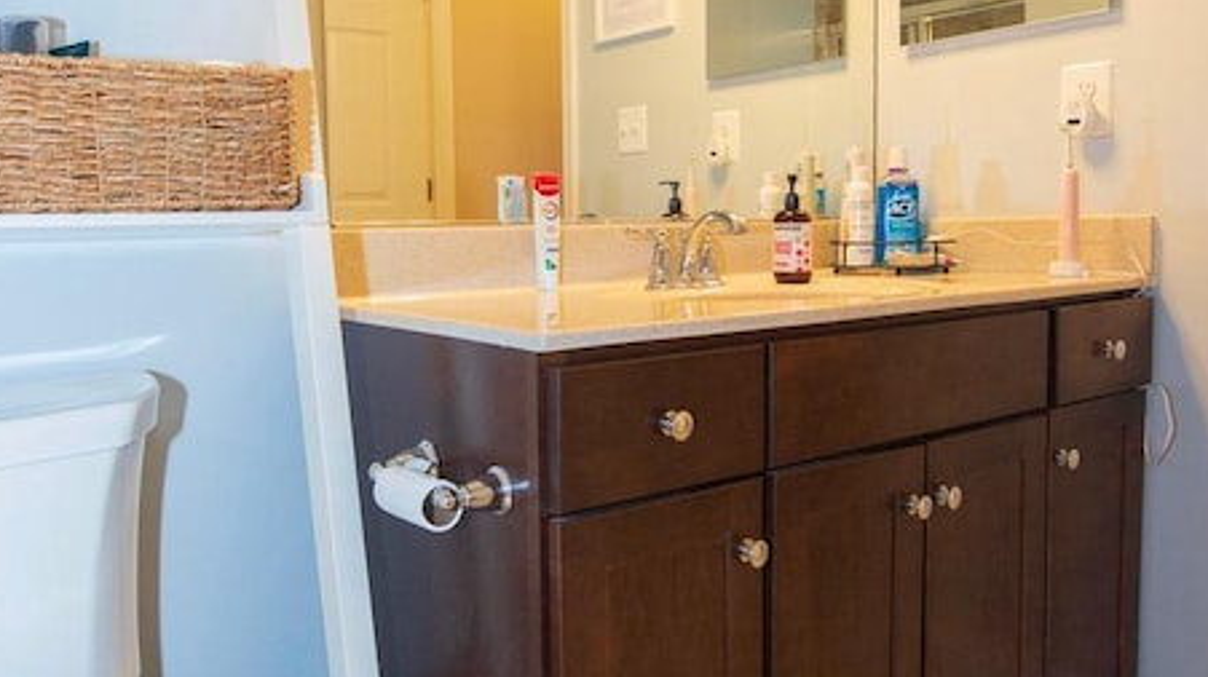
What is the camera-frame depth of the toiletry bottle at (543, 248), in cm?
144.0
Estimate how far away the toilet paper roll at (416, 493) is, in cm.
107.9
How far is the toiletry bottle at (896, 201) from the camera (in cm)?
197.5
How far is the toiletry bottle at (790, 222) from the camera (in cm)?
177.4
